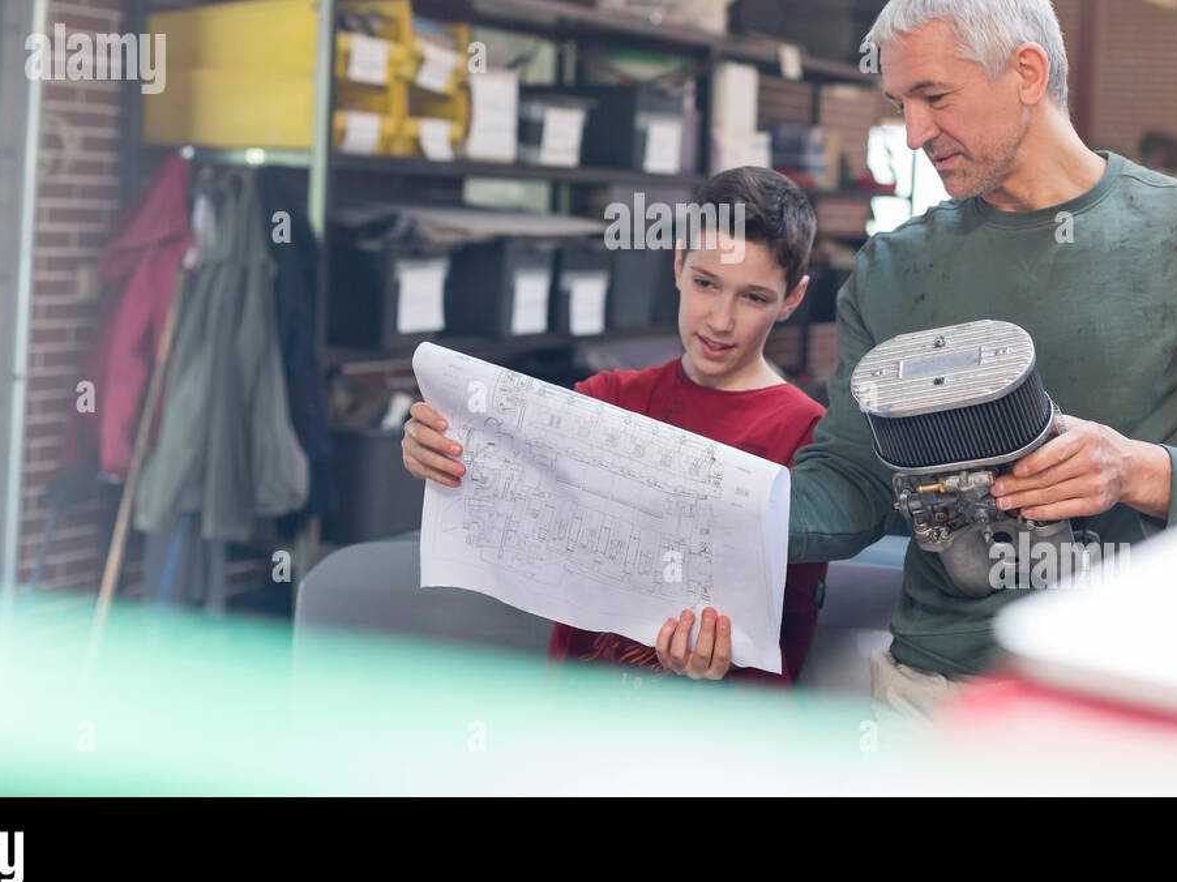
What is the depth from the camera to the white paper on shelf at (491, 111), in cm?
442.2
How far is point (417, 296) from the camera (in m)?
4.129
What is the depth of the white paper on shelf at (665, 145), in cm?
515.2
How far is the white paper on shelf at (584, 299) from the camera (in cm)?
475.4
